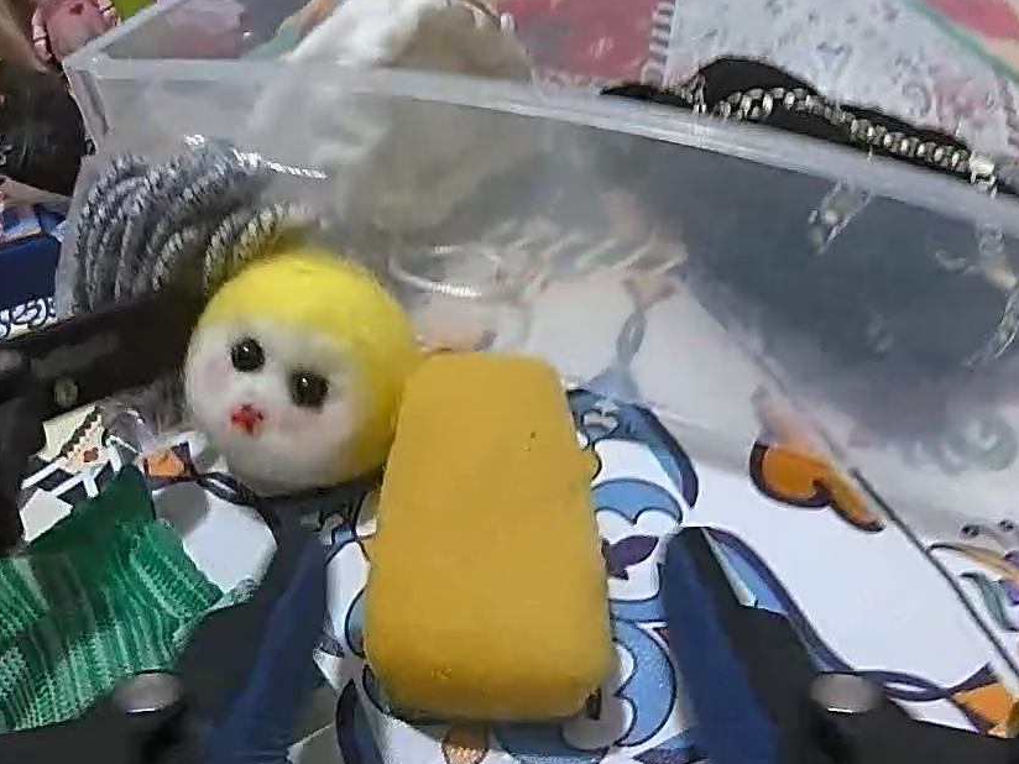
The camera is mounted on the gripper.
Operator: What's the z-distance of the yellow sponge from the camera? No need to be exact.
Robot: ~11 centimeters
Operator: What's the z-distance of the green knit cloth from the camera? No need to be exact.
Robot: ~11 centimeters
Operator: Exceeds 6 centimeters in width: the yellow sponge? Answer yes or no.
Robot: no
